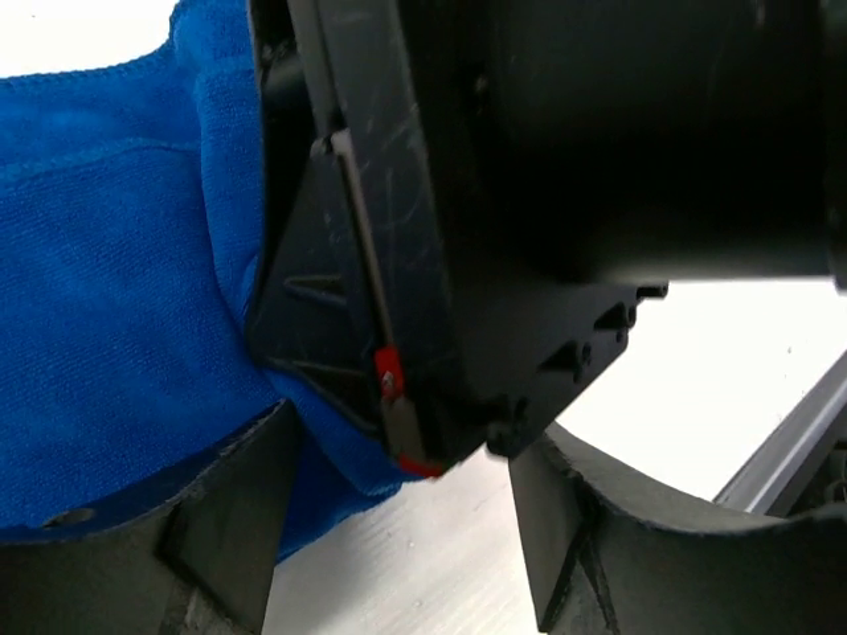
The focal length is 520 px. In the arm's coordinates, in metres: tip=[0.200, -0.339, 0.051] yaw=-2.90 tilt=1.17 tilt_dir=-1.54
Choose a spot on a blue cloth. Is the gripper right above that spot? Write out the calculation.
Blue cloth: at (130, 175)
Spot straight below the gripper: (403, 406)
Offset right in the picture ≈ -0.080 m
Offset up in the picture ≈ 0.066 m
Picture right, in the arm's axes = (cos(yaw), sin(yaw)) = (cos(-2.90), sin(-2.90)) = (-0.971, -0.239)
Picture up, in the arm's axes = (-sin(yaw), cos(yaw)) = (0.239, -0.971)
Move = offset right · picture right + offset up · picture up = -0.080 · (-0.971, -0.239) + 0.066 · (0.239, -0.971) = (0.093, -0.045) m
Goal = tip + move = (0.200, -0.339) + (0.093, -0.045) = (0.293, -0.384) m
Distance to move = √(0.093² + (-0.045)²) = 0.103 m
Lined up (within 0.02 m)? 0.103 ≥ 0.02, so no
